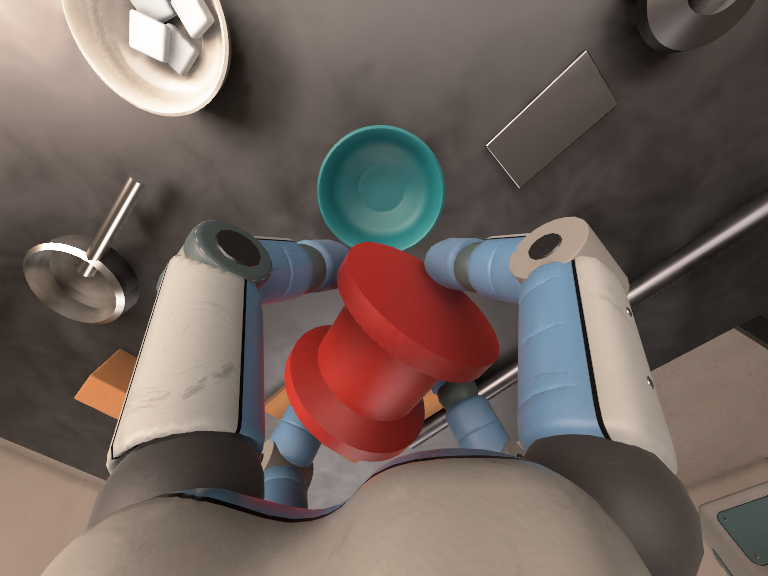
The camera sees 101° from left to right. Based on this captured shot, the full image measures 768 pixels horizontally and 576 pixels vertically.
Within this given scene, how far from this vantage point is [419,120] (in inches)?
9.97

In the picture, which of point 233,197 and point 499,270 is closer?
point 499,270

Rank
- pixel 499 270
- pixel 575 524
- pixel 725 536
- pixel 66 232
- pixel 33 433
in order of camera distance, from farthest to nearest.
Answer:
pixel 33 433 → pixel 725 536 → pixel 66 232 → pixel 499 270 → pixel 575 524

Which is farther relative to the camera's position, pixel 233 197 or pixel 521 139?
pixel 233 197

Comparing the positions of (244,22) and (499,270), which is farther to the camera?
(244,22)

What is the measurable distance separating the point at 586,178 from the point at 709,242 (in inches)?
4.99

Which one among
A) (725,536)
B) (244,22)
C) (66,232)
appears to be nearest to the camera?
(244,22)

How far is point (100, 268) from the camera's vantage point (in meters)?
0.294

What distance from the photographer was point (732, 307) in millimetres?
334

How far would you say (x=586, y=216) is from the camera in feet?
0.948

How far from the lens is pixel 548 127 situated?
0.820 ft

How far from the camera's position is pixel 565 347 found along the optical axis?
0.189 ft

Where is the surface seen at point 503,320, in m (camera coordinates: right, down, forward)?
(0.131, 0.036, 0.346)

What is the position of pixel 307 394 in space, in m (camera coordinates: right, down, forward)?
(-0.028, 0.039, 0.116)

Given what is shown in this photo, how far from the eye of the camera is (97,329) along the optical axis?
0.360 metres

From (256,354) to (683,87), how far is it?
0.349 metres

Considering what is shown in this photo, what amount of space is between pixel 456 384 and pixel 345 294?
0.248 feet

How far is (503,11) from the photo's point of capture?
22.0cm

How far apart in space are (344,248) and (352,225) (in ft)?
0.488

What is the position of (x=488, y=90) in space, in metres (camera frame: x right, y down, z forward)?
(0.080, -0.151, 0.243)

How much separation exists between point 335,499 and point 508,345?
0.398 metres

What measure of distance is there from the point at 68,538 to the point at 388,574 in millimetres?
2739

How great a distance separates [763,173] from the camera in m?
0.269
